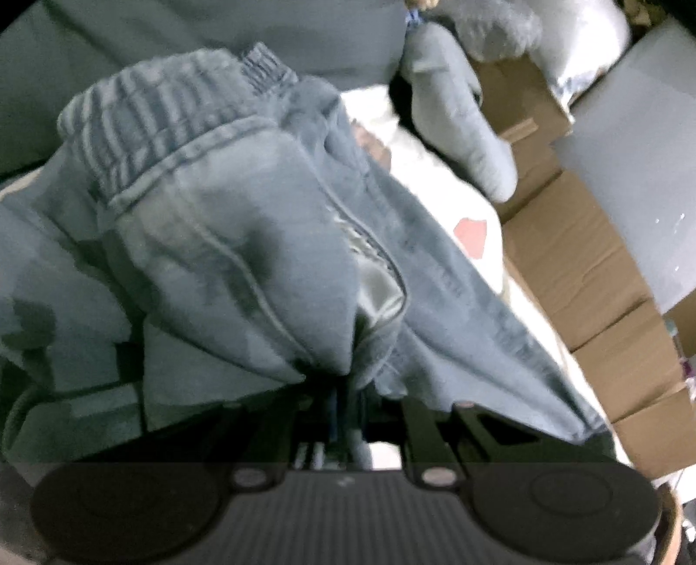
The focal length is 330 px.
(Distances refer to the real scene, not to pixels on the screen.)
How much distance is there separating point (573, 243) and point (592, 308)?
5.01 inches

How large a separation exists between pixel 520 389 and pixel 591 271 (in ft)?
1.181

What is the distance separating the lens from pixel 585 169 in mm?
417

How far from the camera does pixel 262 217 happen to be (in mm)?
89

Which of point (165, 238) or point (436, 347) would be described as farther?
point (436, 347)

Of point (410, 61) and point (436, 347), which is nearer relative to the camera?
point (436, 347)

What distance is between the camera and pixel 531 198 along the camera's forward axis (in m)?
0.461

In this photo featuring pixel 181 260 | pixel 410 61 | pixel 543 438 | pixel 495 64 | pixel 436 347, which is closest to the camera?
pixel 543 438

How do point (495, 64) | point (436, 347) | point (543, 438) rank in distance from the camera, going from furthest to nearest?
point (495, 64) → point (436, 347) → point (543, 438)

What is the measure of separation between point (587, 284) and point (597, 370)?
0.184 metres

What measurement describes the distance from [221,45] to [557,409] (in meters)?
0.456

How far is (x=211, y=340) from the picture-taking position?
0.098m

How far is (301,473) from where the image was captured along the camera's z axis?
60 mm

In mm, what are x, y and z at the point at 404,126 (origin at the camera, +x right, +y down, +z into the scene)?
(78, -223, 369)

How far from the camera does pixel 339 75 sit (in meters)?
0.272

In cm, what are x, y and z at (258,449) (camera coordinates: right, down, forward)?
(-2.0, 3.5, 6.8)

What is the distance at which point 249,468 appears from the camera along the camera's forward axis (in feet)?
0.197

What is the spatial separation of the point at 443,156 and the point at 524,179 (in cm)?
19.9

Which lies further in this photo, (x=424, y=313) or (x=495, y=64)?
(x=495, y=64)

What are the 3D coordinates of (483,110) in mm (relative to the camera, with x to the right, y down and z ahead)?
(239, -324, 446)

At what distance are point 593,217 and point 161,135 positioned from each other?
1.892 ft

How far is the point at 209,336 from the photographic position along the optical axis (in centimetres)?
9.8

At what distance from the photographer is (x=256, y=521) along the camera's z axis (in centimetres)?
4.6
